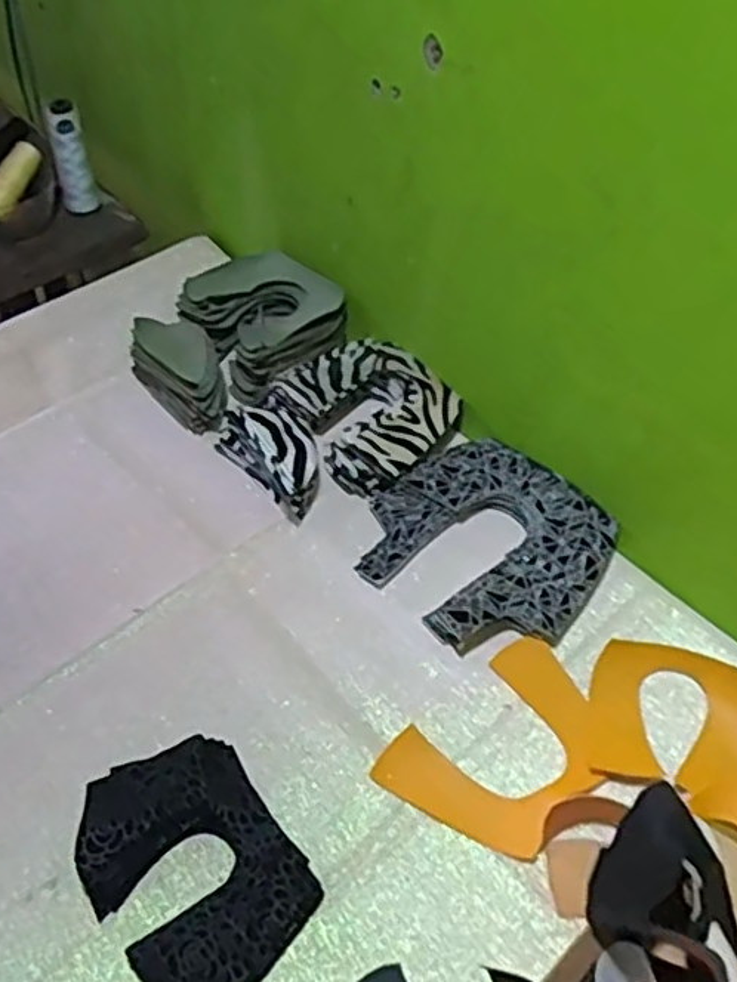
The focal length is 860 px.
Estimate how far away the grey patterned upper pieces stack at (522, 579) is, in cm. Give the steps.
Edge pixels: (375, 493), (564, 636)
True size: about 20.4 cm
Size in the image = sqrt((564 - 375)^2 + (636 - 493)^2) = 237 px
Depth = focal length * true size / size in the image = 860 * 20.4 / 237 = 74.0 cm
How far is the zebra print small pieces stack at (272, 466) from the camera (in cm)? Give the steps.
Edge pixels: (226, 409), (317, 493)
True size: about 11.6 cm
Size in the image = sqrt((317 - 226)^2 + (493 - 409)^2) = 124 px
Depth = focal length * true size / size in the image = 860 * 11.6 / 124 = 80.5 cm
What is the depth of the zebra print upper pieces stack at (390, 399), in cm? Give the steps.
Edge pixels: (318, 355), (419, 462)
True size: about 14.3 cm
Size in the image = sqrt((419 - 318)^2 + (462 - 355)^2) = 147 px
Depth = focal length * true size / size in the image = 860 * 14.3 / 147 = 83.7 cm
